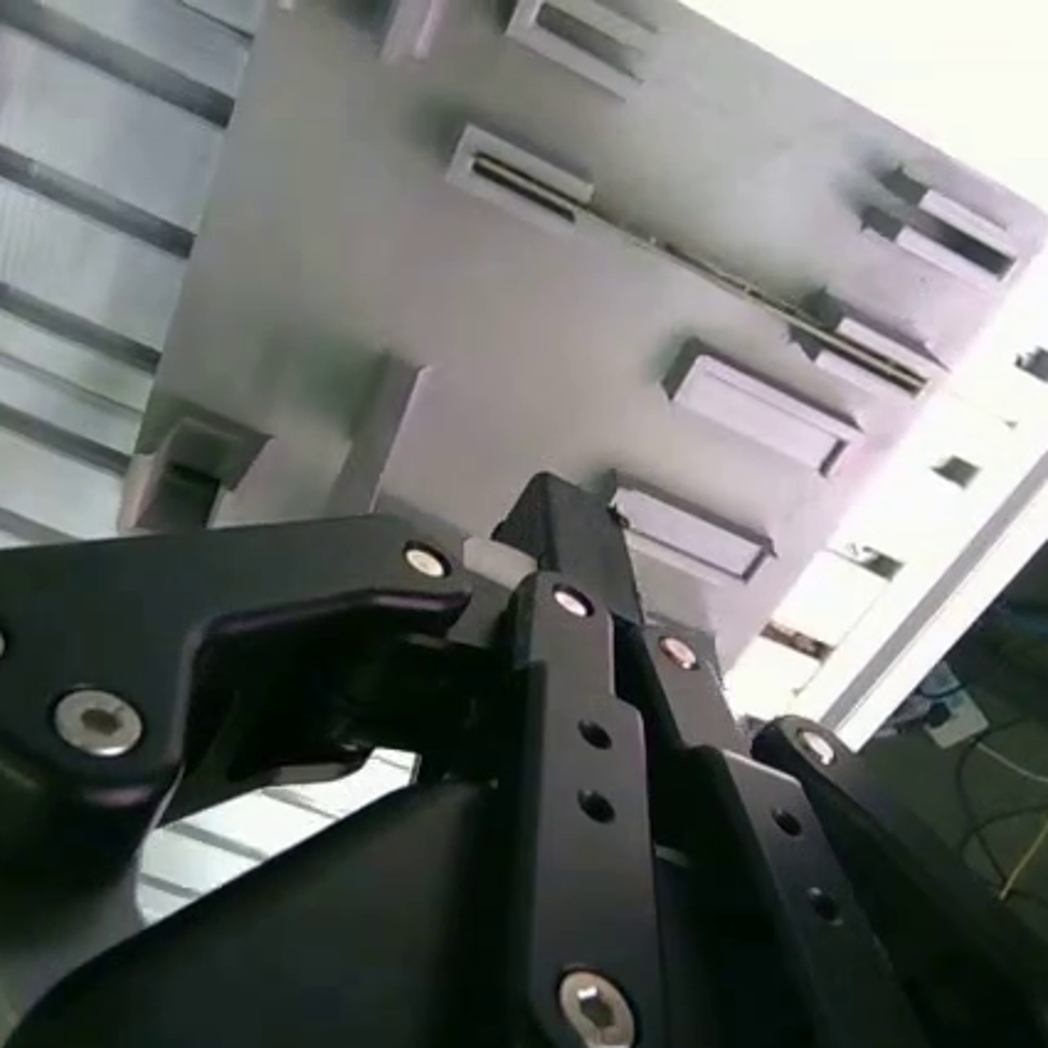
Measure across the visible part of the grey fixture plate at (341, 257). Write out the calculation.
Actual size ~ 20.3 cm
Edges: (223, 170), (915, 403)
Size in pixels = sqrt((915 - 223)**2 + (403 - 170)**2) = 730 px
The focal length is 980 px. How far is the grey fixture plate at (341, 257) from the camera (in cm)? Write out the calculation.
Distance = focal length * actual size / size in pixels = 980 * 20.3 / 730 = 27.3 cm
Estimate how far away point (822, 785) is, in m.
0.116
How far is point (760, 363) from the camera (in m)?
0.289
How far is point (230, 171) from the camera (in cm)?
27.0
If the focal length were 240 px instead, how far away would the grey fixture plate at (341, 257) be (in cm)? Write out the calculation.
Distance = focal length * actual size / size in pixels = 240 * 20.3 / 730 = 6.7 cm
